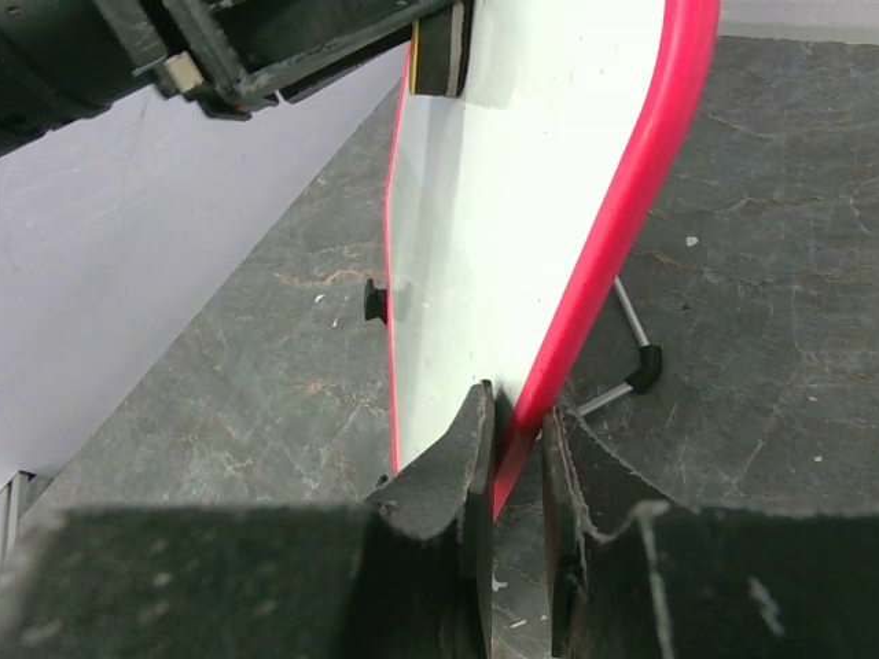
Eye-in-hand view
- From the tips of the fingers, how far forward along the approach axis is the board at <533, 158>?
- Around 3.1cm forward.
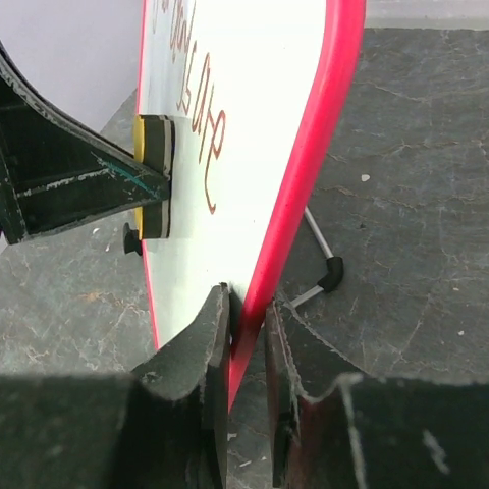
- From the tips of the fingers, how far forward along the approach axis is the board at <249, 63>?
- Around 4.5cm forward.
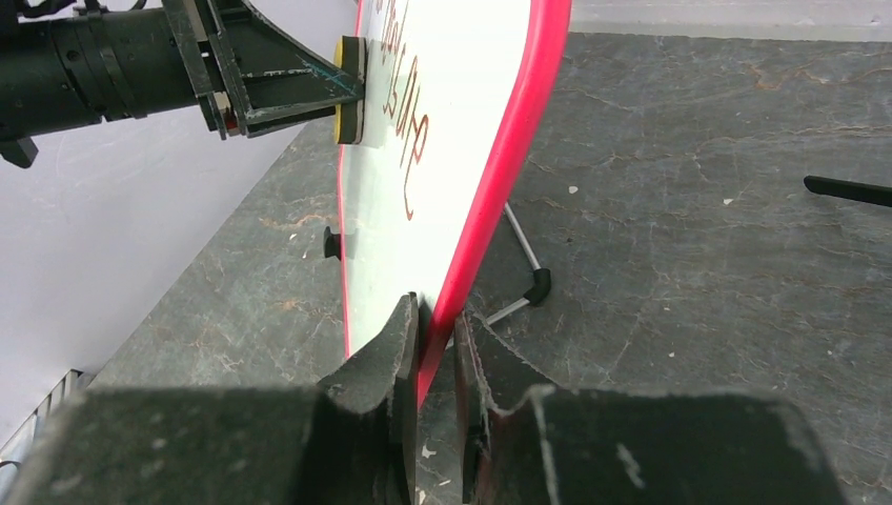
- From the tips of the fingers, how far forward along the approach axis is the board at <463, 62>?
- Around 3.3cm forward.
